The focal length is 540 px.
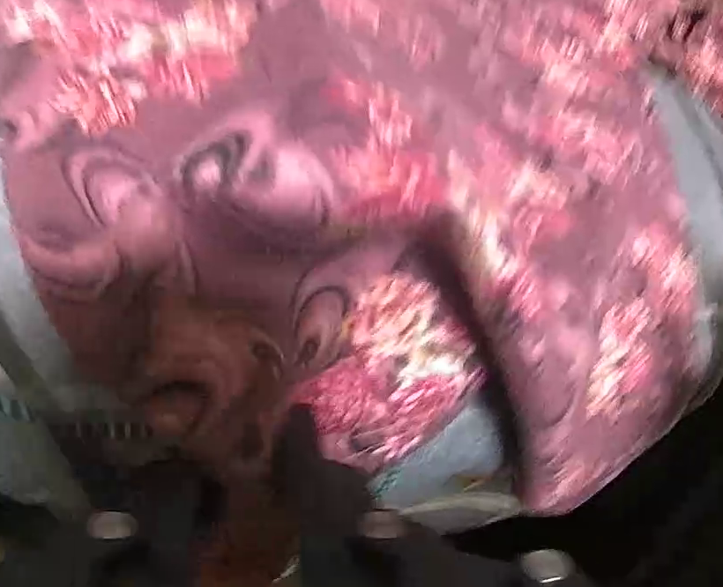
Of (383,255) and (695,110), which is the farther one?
(695,110)

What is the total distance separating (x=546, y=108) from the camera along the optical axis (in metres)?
0.24

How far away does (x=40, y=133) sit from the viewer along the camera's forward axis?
0.338 feet

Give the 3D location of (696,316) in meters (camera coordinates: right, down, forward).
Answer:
(0.203, 0.015, 0.280)

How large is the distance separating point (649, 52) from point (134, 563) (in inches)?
18.63

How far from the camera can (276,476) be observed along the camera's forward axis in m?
0.10

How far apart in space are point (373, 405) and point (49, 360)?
0.08 metres

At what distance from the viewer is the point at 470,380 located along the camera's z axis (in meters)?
0.15

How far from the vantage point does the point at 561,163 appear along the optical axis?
216 millimetres

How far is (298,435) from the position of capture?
107 mm

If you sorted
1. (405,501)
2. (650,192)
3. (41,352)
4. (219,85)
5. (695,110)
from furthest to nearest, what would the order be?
(695,110)
(650,192)
(405,501)
(219,85)
(41,352)

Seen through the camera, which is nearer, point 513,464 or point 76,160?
point 76,160

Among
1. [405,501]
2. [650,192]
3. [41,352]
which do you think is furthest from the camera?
[650,192]

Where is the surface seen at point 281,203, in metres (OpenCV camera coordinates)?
(-0.016, -0.019, 0.109)

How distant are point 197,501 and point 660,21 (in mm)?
575

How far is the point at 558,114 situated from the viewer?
0.791 feet

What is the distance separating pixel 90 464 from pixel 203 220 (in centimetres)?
5.8

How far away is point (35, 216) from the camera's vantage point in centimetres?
9.9

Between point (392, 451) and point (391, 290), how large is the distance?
0.140 feet

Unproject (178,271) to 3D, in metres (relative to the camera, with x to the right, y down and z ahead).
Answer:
(-0.037, -0.005, 0.105)

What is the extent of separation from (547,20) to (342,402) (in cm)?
28.3

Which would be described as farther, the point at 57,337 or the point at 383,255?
the point at 383,255

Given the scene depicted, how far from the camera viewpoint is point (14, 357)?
9.5 cm
